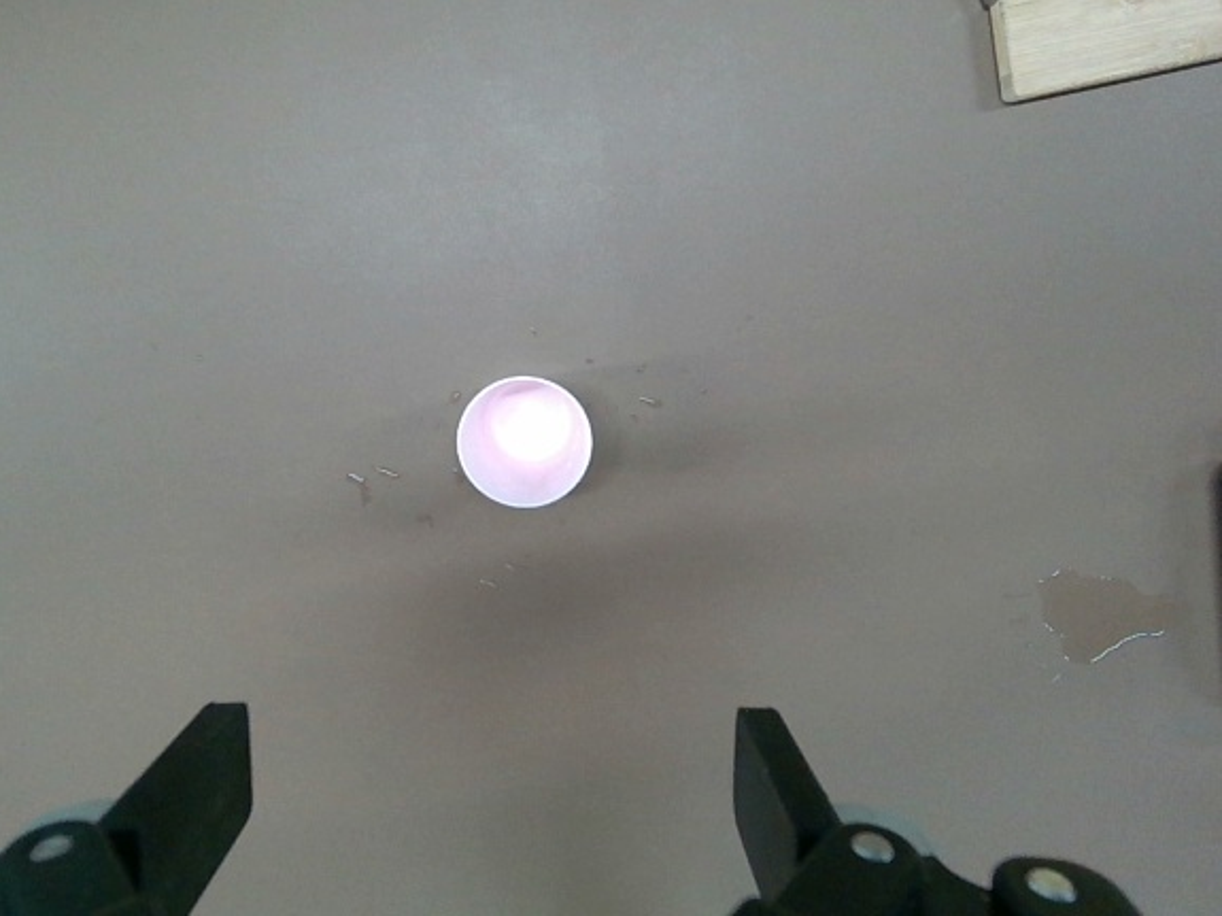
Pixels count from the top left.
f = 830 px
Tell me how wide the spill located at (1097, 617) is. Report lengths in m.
Roughly 0.061 m

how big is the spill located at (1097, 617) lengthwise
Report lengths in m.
Roughly 0.089 m

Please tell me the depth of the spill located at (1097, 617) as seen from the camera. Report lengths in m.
Roughly 0.569 m

